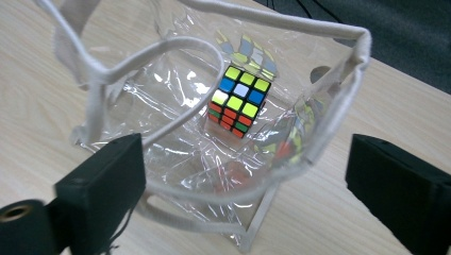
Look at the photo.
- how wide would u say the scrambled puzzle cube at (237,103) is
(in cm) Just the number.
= 5.5
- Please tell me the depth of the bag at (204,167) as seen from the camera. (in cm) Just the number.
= 28.5
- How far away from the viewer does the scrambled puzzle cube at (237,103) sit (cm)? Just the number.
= 27.2
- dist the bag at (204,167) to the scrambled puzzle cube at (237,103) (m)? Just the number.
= 0.088
